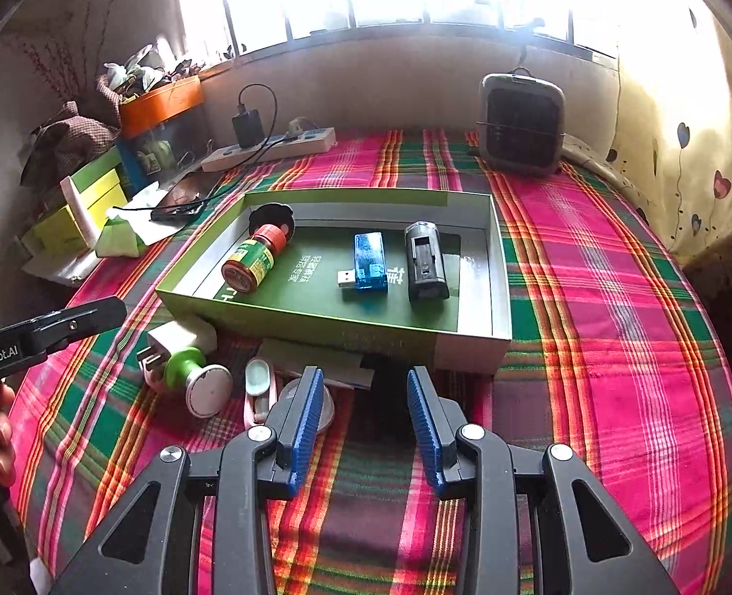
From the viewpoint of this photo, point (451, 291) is 20cm away.
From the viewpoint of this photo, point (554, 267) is 21cm away.
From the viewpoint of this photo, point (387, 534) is 11cm away.
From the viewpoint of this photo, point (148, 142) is 47cm away.
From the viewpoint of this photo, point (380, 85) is 47cm away.
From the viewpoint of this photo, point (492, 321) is 18cm away.
